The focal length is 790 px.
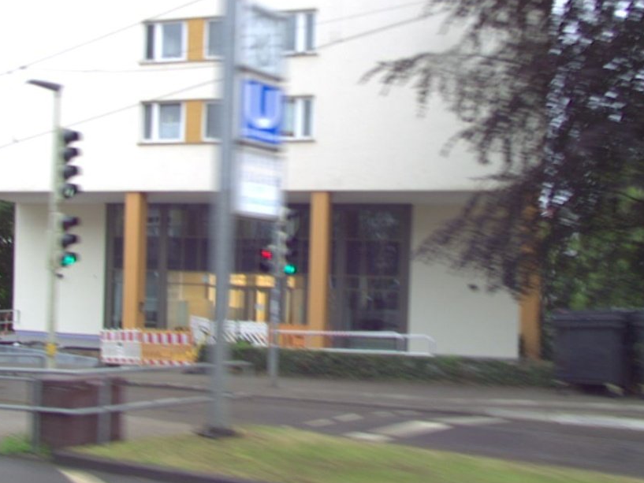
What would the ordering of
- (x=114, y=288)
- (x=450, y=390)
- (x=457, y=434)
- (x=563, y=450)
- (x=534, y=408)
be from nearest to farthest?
(x=563, y=450), (x=457, y=434), (x=534, y=408), (x=450, y=390), (x=114, y=288)

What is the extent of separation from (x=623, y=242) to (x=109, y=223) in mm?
19805

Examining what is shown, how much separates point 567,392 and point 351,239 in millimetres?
14968

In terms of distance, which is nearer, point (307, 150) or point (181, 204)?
point (307, 150)

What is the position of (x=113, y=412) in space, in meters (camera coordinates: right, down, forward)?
(-2.24, 1.78, 8.20)

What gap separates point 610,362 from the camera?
13.0 metres

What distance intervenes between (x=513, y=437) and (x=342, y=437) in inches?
86.4

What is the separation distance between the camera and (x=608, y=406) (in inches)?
498

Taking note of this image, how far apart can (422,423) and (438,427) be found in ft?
2.77

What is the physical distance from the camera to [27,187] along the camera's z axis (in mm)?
27469

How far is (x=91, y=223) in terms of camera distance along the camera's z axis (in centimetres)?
3022

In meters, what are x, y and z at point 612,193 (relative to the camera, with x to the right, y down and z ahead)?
(5.18, -0.81, 14.62)

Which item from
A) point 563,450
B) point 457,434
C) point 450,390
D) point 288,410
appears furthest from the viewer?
point 450,390

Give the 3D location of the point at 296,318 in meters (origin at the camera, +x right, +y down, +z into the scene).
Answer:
(-1.06, 3.07, 31.93)

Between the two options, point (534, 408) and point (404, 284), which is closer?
point (534, 408)

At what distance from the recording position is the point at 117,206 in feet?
93.7

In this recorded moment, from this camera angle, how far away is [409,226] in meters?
27.4

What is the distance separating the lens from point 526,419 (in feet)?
39.3

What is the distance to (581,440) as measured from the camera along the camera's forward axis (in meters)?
10.2

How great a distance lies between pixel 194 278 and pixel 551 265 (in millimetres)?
15632

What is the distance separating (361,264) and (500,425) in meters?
15.8

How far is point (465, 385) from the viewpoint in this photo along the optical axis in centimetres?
1535
